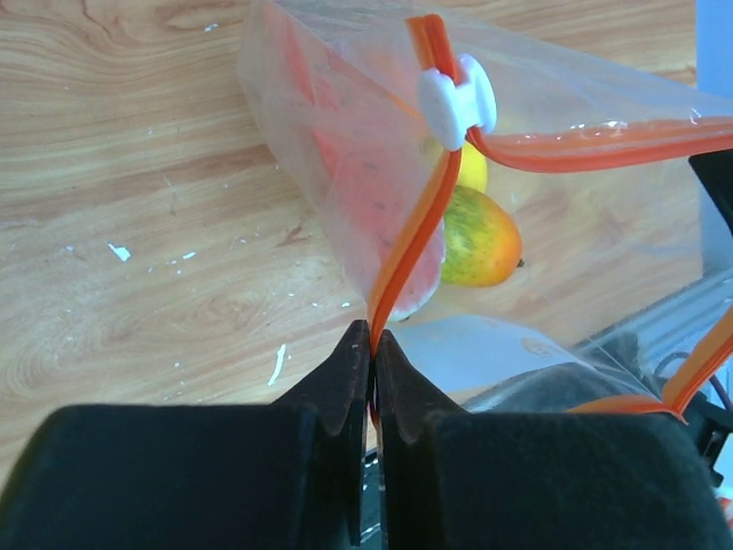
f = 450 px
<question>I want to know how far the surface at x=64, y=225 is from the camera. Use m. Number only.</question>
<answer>0.276</answer>
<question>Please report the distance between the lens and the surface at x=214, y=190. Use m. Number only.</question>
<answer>0.310</answer>
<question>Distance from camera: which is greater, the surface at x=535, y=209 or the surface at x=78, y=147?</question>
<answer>surface at x=535, y=209</answer>
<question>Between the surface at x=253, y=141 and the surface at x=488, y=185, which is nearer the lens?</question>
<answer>surface at x=253, y=141</answer>
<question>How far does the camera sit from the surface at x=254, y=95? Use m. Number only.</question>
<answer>0.301</answer>
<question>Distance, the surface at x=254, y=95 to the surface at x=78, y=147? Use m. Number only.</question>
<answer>0.114</answer>
